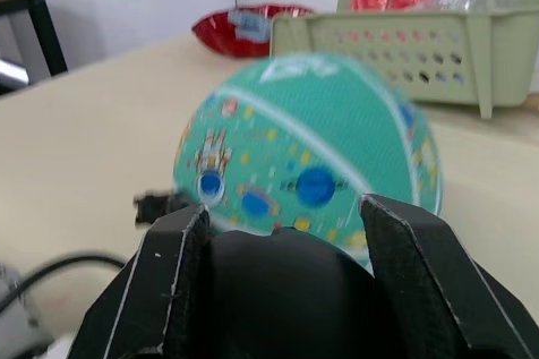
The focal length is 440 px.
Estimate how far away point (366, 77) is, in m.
0.245
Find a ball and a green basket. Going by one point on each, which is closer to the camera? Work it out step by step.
Ball: at (302, 134), depth ≈ 22.0 cm
Green basket: at (451, 57), depth ≈ 46.2 cm
Depths: 22.0 < 46.2
Answer: ball
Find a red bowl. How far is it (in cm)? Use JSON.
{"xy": [214, 31], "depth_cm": 79.7}
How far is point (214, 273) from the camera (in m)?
0.078
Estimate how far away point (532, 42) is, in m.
0.422
